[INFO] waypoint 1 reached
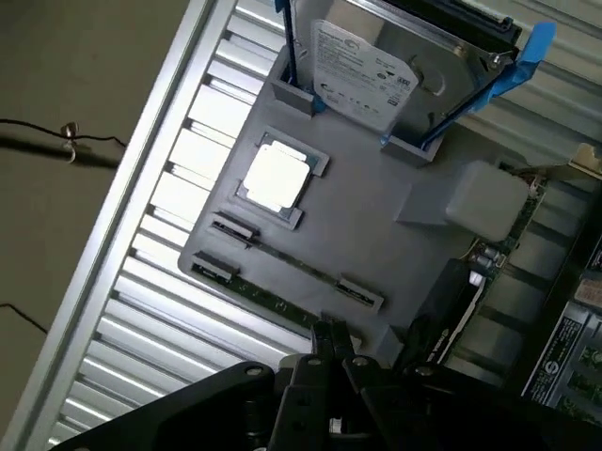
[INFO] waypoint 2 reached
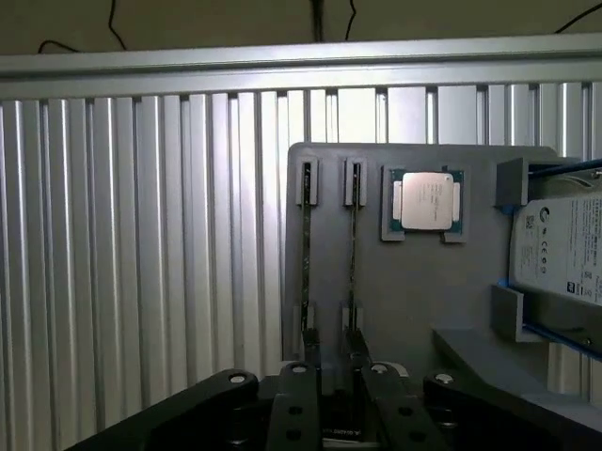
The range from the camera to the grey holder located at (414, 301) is 28.8 cm.
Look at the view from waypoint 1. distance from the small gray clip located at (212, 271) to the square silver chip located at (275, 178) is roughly 8.4 cm
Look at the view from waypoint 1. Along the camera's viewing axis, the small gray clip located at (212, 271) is 28.0 cm out.
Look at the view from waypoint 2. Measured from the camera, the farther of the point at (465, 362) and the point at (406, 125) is the point at (406, 125).
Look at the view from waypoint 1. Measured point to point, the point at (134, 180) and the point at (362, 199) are 19.3 cm apart.
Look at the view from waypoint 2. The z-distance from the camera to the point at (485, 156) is 28.3 cm.
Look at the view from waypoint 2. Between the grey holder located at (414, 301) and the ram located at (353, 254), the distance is 6.0 cm.
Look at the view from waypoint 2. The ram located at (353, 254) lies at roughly 28.5 cm from the camera.
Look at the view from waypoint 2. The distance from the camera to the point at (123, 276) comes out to 30.6 cm.
